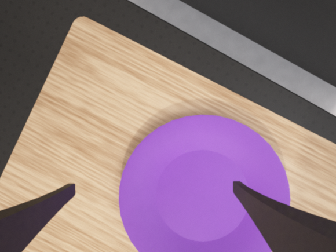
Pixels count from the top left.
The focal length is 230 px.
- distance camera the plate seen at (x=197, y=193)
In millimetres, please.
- Approx. 299 millimetres.
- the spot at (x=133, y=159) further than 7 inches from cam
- Yep.
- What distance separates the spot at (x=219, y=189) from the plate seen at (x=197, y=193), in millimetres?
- Approx. 29 millimetres.
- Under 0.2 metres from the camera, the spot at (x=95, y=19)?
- Nope.
